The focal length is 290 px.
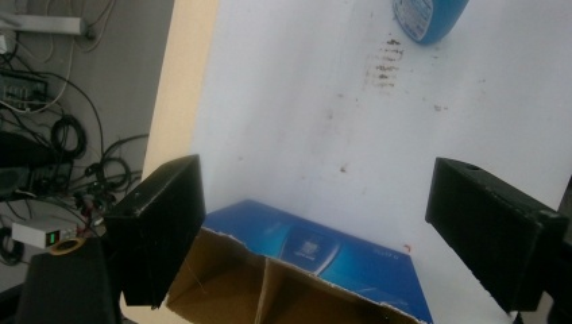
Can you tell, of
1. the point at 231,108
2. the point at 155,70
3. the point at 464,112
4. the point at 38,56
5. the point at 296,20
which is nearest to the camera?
the point at 464,112

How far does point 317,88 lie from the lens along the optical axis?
41.4cm

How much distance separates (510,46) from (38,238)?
1814 mm

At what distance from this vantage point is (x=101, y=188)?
1.39 m

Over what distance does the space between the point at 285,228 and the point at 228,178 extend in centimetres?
14.4

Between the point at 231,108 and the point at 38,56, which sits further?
the point at 38,56

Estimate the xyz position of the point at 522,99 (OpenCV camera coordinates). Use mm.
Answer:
(285, -77, 350)

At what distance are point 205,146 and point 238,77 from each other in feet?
0.39

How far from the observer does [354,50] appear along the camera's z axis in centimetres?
39.7

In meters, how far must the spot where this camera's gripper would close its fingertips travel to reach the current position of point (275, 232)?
0.24

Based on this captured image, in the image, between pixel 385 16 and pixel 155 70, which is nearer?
pixel 385 16

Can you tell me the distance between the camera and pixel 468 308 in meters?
0.38

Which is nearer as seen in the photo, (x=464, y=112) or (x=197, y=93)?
(x=464, y=112)

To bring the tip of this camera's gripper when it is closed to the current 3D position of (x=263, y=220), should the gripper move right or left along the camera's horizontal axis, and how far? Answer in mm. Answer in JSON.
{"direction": "left", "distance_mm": 38}

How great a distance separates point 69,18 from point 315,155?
1.45 meters

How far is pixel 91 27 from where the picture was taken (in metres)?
1.34

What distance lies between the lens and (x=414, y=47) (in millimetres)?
377

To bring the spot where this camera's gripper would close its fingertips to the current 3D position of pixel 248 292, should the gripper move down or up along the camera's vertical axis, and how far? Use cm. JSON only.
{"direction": "down", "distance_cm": 16.1}

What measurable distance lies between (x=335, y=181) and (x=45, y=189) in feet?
5.17

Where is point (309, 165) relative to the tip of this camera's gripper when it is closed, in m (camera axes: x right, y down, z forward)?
(0.024, -0.003, 0.311)

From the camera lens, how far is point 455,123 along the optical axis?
1.218 ft

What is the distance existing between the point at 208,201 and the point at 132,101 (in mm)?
1071

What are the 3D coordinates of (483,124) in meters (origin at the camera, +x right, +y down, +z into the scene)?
(0.246, -0.047, 0.363)

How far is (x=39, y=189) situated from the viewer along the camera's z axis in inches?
54.73

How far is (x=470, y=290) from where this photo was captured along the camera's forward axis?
0.38 metres

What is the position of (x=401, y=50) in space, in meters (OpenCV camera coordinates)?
(0.150, -0.147, 0.382)

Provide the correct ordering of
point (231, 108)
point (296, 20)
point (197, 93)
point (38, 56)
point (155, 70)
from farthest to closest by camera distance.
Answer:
point (38, 56), point (155, 70), point (197, 93), point (231, 108), point (296, 20)
